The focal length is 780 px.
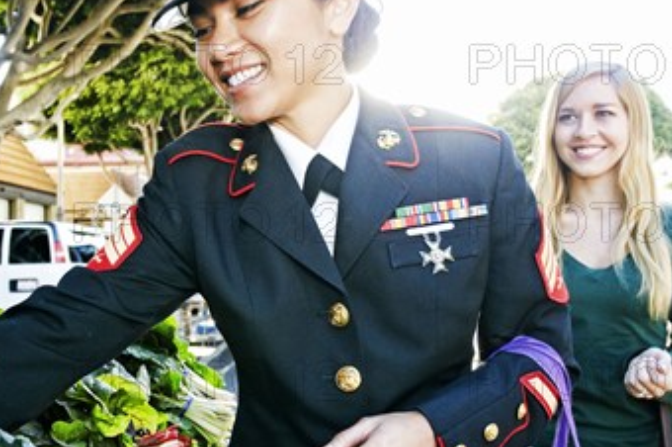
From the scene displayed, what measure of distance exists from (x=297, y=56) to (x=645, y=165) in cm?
159

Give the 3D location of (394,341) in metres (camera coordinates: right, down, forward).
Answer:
(0.09, 0.19, 1.28)

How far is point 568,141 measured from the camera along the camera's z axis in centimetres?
257

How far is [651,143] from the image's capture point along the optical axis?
8.55 ft

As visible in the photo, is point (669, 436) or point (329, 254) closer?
point (329, 254)

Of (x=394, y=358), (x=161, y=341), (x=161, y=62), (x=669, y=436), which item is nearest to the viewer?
(x=394, y=358)

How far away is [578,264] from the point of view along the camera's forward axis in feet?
8.12

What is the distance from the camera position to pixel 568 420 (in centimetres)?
138

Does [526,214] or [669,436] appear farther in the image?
[669,436]

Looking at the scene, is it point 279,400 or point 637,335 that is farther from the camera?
point 637,335

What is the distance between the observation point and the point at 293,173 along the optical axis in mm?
1410

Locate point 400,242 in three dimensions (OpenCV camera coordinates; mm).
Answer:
(106, 32, 1313)

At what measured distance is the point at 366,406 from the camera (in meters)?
1.24

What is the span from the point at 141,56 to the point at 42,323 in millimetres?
16363

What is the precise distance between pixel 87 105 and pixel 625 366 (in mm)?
19373

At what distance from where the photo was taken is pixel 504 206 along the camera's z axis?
4.53ft

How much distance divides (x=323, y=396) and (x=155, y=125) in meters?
21.6

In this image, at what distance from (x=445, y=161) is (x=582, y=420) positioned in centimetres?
127

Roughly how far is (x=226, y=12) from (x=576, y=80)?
61.0 inches

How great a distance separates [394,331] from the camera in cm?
129

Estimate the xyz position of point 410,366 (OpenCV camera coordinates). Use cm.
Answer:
(12, 23, 127)

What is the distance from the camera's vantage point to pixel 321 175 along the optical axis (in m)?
1.39

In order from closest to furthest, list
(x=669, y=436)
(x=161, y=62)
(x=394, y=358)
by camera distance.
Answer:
(x=394, y=358), (x=669, y=436), (x=161, y=62)
